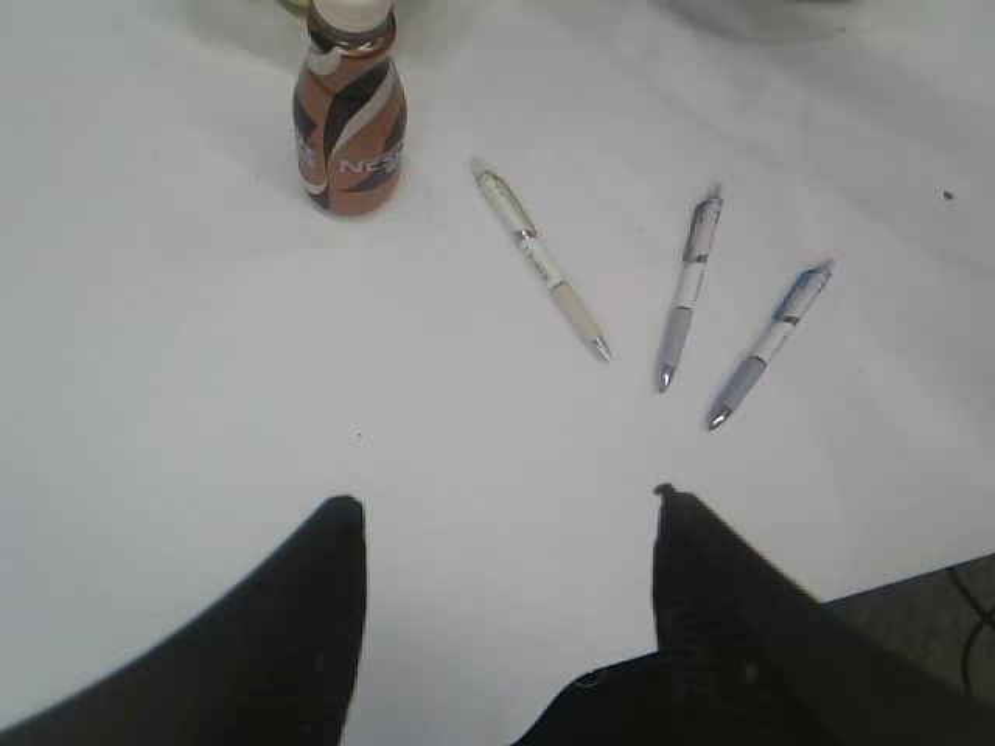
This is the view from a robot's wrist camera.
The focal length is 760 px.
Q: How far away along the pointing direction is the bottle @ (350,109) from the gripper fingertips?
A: Approximately 0.272 m
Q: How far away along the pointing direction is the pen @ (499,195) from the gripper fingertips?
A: Approximately 0.369 m
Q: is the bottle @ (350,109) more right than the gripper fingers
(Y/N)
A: N
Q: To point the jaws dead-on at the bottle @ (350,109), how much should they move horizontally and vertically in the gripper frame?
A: Left 0.073 m / up 0.048 m
